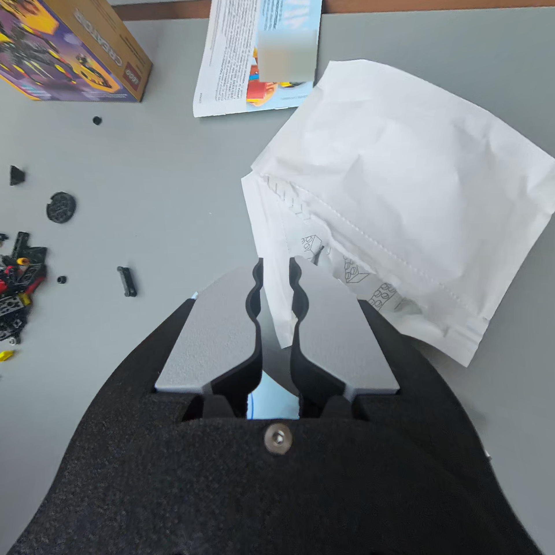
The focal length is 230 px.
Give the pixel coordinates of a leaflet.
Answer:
[254, 57]

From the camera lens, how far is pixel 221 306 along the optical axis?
9.0 centimetres

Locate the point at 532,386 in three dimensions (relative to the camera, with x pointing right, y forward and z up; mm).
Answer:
(145, 132, -62)

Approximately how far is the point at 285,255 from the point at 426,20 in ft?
0.656

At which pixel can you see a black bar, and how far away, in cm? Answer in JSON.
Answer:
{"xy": [127, 280], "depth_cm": 20.3}

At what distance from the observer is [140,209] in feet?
0.703

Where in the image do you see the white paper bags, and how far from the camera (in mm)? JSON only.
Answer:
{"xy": [405, 195], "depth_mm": 107}

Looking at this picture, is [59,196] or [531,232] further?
[59,196]

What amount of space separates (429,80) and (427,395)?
21.1cm

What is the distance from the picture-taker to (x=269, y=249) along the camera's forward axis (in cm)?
17.7

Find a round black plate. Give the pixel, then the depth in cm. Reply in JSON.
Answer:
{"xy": [61, 207], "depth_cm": 23.2}

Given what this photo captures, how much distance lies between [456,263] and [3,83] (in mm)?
507

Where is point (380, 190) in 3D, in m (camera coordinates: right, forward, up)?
(0.049, 0.111, 0.041)

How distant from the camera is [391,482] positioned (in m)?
0.043

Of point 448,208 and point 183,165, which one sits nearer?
point 448,208

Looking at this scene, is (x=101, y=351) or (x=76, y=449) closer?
(x=76, y=449)

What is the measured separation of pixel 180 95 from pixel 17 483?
386 millimetres

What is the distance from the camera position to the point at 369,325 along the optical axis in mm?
83

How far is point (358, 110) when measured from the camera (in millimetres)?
117

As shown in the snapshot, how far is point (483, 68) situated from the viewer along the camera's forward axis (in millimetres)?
157

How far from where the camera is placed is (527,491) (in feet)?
0.417
